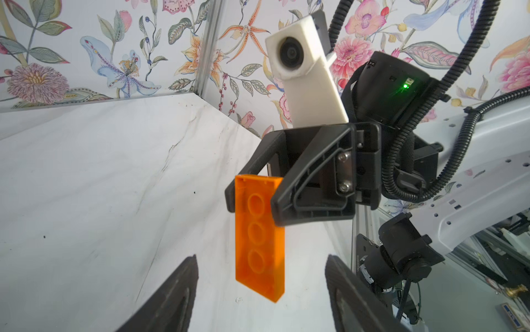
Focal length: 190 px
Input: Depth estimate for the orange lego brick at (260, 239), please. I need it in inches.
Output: 4.0
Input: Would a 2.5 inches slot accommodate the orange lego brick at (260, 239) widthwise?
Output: yes
